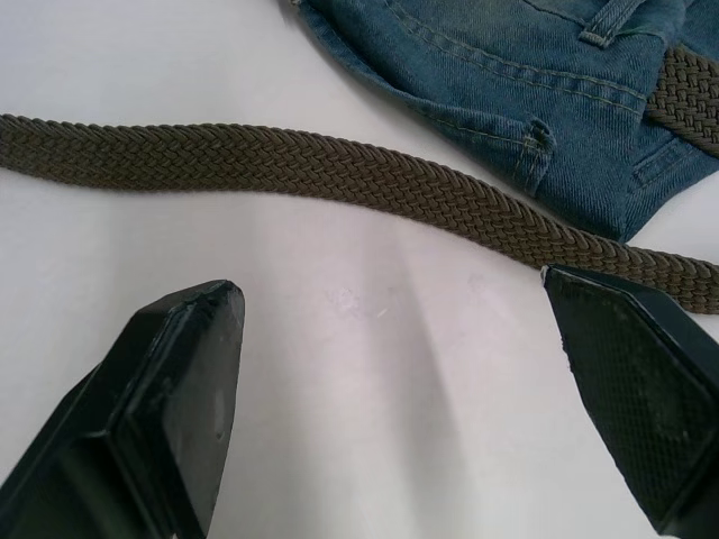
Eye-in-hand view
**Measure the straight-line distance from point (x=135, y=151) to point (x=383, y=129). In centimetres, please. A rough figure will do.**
Straight line: 10 centimetres.

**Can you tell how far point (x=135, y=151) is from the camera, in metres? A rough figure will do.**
Somewhere near 0.16 metres.

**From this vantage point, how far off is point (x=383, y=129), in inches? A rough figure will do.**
Close to 8 inches.

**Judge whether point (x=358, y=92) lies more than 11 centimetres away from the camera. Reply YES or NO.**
YES

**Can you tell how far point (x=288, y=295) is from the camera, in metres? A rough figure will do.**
0.16 metres.

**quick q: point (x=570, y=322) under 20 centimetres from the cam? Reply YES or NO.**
YES

